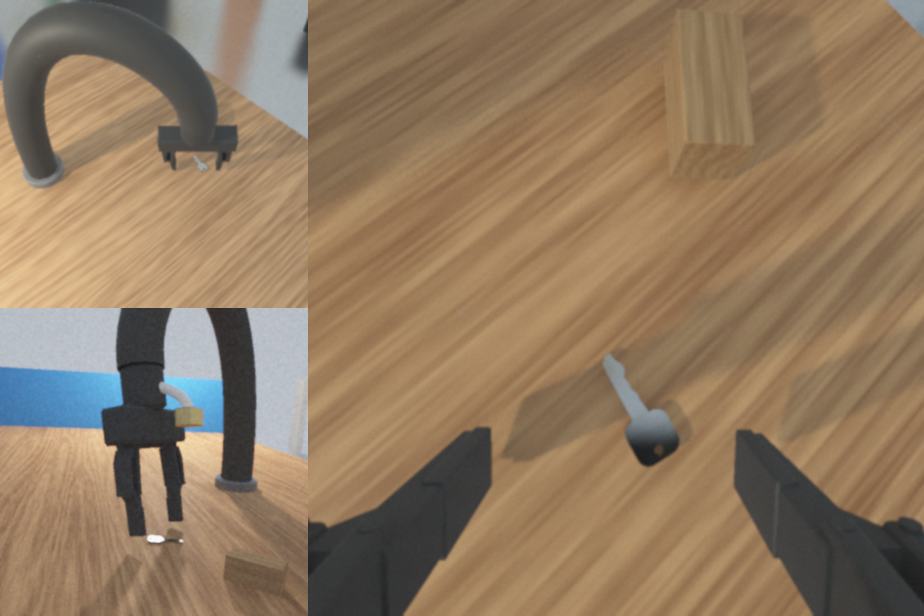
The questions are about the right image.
How far is the key seen at (642, 421) from me, looking through this camera (inches)?

5.7 inches

What's the depth to the spot at pixel (624, 86) (inches)?

6.8 inches

How far do you reckon the key seen at (642, 421) is from the spot at pixel (311, 215) (inches)?

6.2 inches

Find the depth of the spot at pixel (311, 215). (in inches)

6.0 inches

Let me know the depth of the spot at pixel (618, 240). (in inches)

6.3 inches

Camera distance of the spot at pixel (440, 342) (inches)?

5.8 inches

